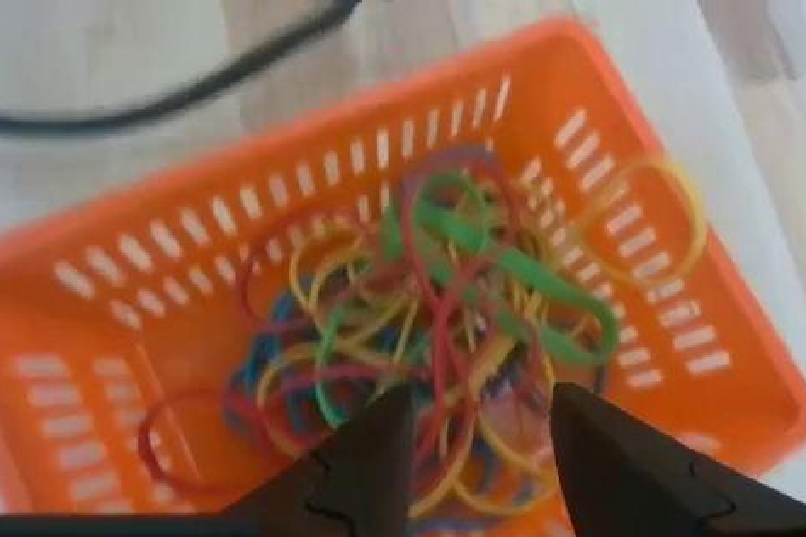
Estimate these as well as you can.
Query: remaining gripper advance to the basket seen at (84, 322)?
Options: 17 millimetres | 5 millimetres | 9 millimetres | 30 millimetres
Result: 30 millimetres
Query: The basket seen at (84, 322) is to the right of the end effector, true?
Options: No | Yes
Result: No
